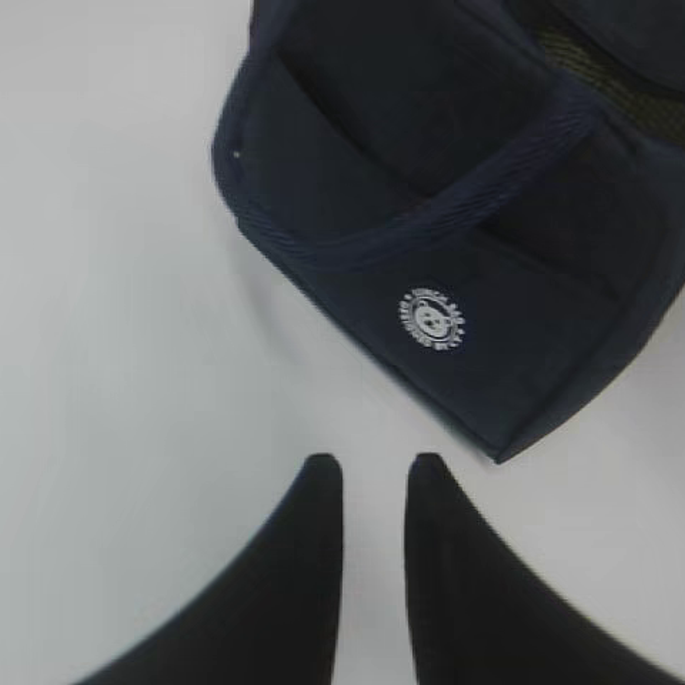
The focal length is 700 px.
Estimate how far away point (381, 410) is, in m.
0.37
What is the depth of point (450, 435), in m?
0.37
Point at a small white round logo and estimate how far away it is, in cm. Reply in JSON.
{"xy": [430, 317], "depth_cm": 31.0}
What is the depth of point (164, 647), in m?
0.07
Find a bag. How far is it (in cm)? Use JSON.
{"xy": [494, 184], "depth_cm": 24.5}
